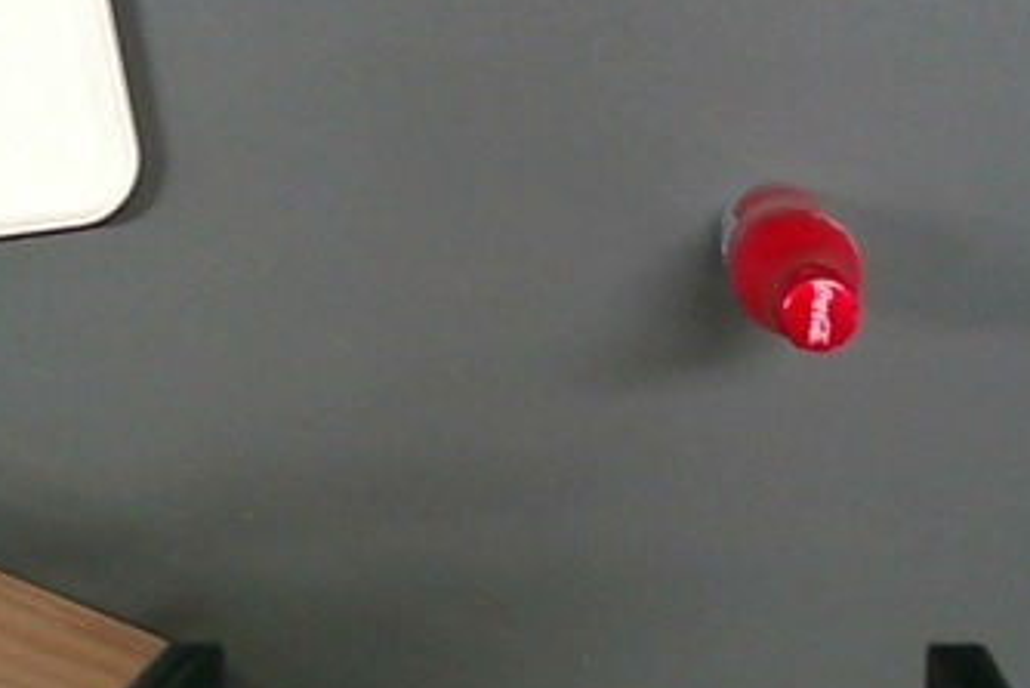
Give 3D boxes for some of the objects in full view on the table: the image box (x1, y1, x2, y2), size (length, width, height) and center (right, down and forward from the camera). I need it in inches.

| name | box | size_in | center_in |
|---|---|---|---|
| red bottle | [722, 185, 860, 352] | [1.9, 1.8, 6.1] | [4.6, -1.5, 19.7] |

